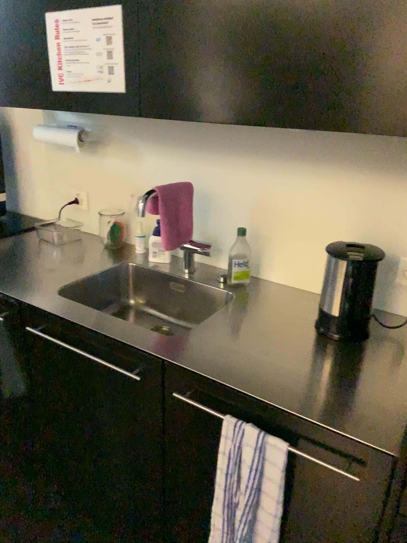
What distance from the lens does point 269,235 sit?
5.03 ft

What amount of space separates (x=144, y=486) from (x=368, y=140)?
3.88 feet

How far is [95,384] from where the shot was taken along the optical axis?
51.7 inches

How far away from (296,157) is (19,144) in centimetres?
139

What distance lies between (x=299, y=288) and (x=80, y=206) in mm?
1051

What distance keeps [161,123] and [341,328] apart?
0.97 metres

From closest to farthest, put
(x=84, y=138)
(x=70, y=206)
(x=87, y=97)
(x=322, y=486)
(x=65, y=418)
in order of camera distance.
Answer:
(x=322, y=486) → (x=87, y=97) → (x=65, y=418) → (x=84, y=138) → (x=70, y=206)

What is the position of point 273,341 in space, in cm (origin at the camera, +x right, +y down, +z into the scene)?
(19, 20, 121)

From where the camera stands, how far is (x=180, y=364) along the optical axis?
3.57 feet

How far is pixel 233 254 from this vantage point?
152cm

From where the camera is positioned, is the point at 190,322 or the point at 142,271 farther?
the point at 142,271

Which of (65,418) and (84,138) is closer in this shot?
(65,418)

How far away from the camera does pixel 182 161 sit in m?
1.64

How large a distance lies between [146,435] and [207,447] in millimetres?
205

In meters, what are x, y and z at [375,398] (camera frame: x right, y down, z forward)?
(0.37, 0.29, 0.98)

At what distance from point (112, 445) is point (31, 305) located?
487mm

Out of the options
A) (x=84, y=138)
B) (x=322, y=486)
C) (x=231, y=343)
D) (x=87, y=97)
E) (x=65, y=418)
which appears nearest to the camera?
(x=322, y=486)

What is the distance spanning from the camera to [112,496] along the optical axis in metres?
1.45

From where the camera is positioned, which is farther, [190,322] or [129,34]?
[190,322]

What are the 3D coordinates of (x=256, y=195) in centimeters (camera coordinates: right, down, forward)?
(18, -24, 152)

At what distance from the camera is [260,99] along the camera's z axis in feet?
3.41

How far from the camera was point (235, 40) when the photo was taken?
1034 mm

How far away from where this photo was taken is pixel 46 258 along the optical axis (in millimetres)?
1706
